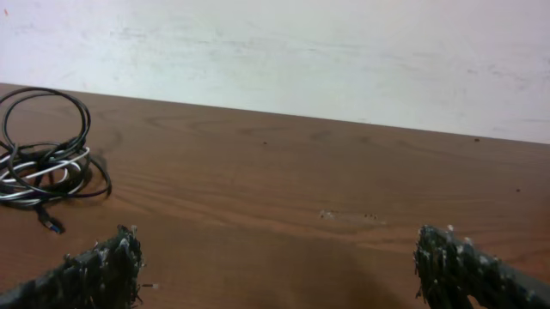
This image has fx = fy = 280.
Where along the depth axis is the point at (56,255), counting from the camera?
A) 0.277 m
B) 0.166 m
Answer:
A)
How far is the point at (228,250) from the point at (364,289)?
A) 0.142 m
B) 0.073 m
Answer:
A)
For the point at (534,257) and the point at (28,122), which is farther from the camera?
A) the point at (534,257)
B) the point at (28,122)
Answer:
B)
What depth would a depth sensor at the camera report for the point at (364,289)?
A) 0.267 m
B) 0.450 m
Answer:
A)
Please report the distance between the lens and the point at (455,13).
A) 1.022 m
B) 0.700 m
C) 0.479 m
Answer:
C)
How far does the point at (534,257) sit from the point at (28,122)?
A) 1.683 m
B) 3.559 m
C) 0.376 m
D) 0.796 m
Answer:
D)
